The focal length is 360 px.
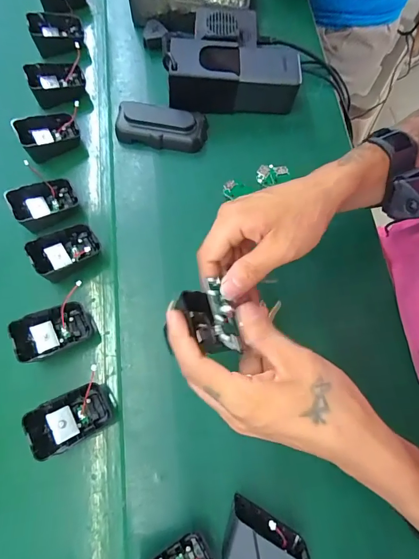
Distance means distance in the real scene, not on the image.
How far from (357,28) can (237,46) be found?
34.3 cm

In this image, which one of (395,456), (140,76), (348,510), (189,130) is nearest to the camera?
(395,456)

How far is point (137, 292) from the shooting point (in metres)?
0.39

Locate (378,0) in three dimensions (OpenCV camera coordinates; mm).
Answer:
(279, -460, 592)

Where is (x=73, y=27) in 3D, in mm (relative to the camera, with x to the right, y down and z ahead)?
(-187, -347, 490)

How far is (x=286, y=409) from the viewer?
220mm

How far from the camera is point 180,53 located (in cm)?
41.3

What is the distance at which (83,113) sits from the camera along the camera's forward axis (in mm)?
477

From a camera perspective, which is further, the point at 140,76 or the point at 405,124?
the point at 140,76

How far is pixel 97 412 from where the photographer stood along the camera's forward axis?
0.34 m

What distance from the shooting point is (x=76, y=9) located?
20.30 inches

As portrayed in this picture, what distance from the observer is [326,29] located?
0.63 metres

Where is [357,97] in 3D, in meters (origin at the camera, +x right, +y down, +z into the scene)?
(0.317, -0.388, 0.768)

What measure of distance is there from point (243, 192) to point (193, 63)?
0.16m

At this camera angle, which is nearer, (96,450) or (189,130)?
(96,450)

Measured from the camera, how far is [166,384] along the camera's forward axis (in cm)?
36.2

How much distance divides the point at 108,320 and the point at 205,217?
161 mm

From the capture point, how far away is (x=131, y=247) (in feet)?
1.33

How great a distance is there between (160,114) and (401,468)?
1.345 feet

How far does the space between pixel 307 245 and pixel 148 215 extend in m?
0.21

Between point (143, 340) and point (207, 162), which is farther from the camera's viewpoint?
point (207, 162)

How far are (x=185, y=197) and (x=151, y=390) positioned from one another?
22.0 cm

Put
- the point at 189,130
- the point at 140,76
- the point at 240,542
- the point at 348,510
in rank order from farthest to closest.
the point at 140,76
the point at 189,130
the point at 348,510
the point at 240,542
